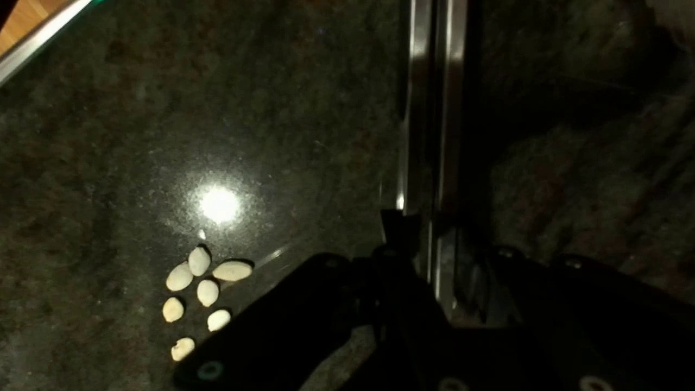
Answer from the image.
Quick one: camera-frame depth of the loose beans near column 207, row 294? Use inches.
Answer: 9.6 in
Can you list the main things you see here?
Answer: Pale seed-like pieces, a dark speckled surface, metal strips, a black gripper
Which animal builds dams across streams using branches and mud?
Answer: Beavers build dams out of branches and mud.
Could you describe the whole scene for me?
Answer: A dark, speckled, glossy surface reflects a bright light, with a small group of pale, seed-like pieces lying on it. Shiny metal strips run down from the top, and black gripper parts reach in from the bottom.
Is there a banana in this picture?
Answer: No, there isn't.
